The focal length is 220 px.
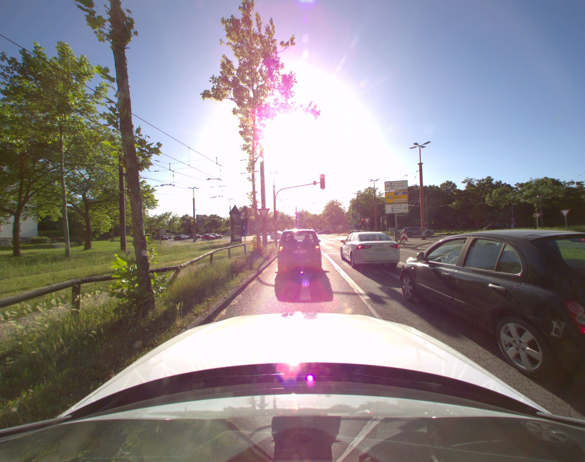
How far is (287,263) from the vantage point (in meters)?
8.08

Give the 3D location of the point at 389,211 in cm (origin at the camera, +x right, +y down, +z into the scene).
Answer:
(943, -186, 2224)

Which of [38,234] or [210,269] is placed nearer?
[210,269]

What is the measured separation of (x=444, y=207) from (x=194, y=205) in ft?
209

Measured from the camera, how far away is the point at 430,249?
413 centimetres

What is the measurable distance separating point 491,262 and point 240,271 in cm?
655

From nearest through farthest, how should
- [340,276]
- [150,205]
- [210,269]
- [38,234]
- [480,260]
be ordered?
[480,260] → [210,269] → [340,276] → [150,205] → [38,234]

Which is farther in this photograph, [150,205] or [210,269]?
[150,205]

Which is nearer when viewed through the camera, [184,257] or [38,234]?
[184,257]

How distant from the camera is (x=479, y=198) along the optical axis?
60805 millimetres

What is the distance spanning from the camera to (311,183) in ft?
57.4

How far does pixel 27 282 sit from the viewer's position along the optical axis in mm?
6735

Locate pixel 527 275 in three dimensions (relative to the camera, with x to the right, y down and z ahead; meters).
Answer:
(2.42, 0.48, 2.30)

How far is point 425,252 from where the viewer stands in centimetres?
411

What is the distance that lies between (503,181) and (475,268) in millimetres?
76251

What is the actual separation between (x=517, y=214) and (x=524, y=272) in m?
76.1

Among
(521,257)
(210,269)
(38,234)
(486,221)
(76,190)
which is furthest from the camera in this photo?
(486,221)

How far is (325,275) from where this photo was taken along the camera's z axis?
300 inches

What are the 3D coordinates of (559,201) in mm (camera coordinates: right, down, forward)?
(58882, -6253, 49098)

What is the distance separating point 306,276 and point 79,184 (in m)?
28.8

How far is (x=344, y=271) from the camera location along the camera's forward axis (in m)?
8.08

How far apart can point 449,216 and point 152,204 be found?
239 ft

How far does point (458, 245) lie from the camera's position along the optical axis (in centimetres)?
353
